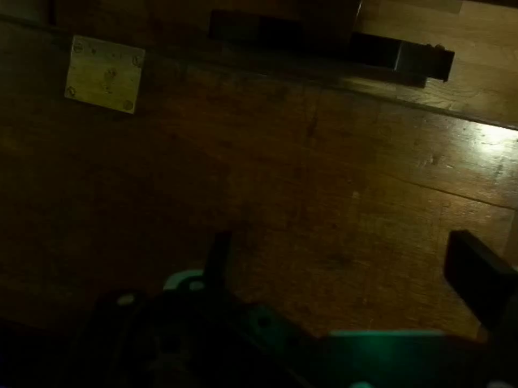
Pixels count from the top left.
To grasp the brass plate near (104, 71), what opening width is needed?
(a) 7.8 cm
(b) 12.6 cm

a

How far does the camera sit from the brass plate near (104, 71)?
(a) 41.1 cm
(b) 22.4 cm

a

